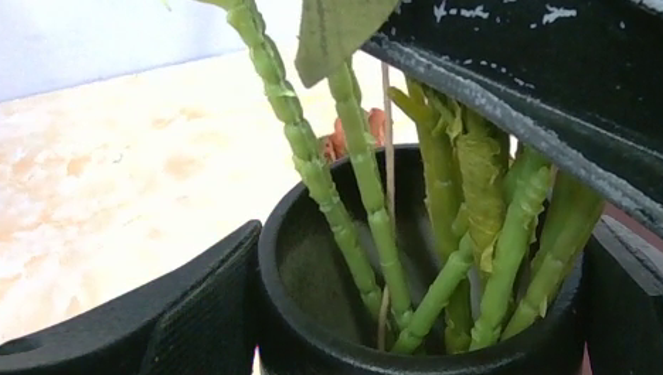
Question: hey which is further back, the spot at (635,245) or the spot at (125,323)
Answer: The spot at (635,245).

Question: Check if the spot at (495,361) is closer to camera than the spot at (292,14).
Answer: Yes.

Question: please estimate depth for the spot at (604,282)
Answer: Around 11.7 cm.

Question: Please compute the straight-line distance between the spot at (635,245) and the spot at (604,282).
Answer: Around 1.0 cm.

Question: Where along the depth axis is the spot at (89,341), counting from the camera?
Answer: Around 8.2 cm.

Question: I want to know how far the spot at (442,237) is from the camera.
Answer: Around 11.6 cm.

Question: Let me check the distance from the spot at (292,14) to the spot at (89,341).
Answer: Around 46.7 cm.

